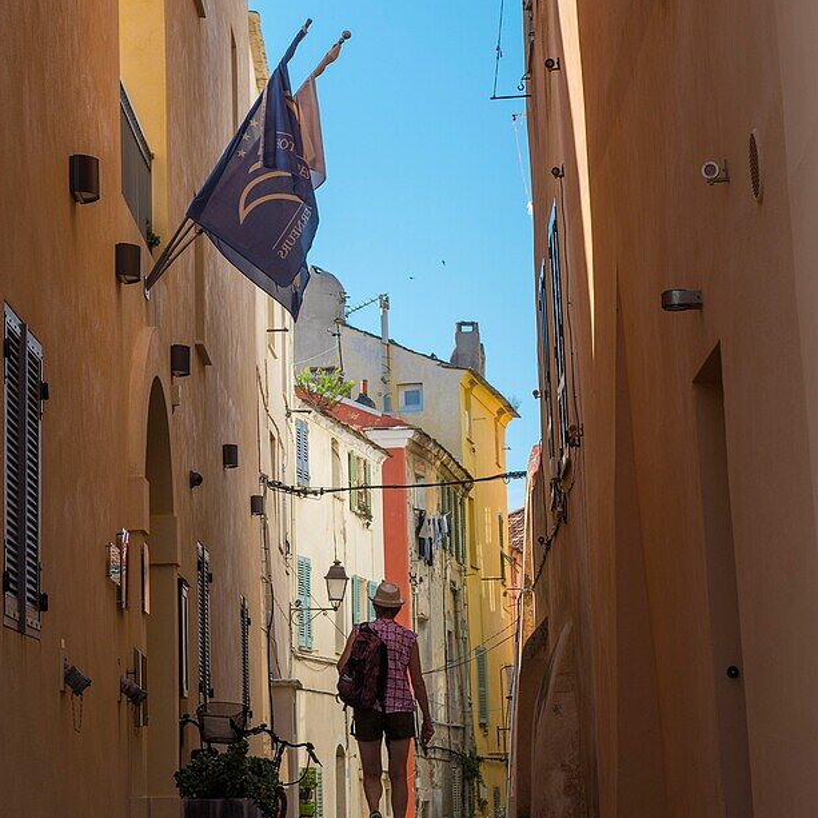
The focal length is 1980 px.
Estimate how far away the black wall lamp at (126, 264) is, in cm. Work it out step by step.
Opposite edges: (127, 242), (127, 286)
Real size ≈ 26.4 cm
Size in pixels = 286 - 242 = 44 px
Depth = focal length · real size / size in pixels = 1980 · 26.4 / 44 = 1188.0 cm
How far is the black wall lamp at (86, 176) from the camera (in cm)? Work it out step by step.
Opposite edges: (84, 153), (85, 205)
Real size ≈ 25.5 cm
Size in pixels = √((85 - 84)² + (205 - 153)²) = 52 px
Depth = focal length · real size / size in pixels = 1980 · 25.5 / 52 = 971.0 cm
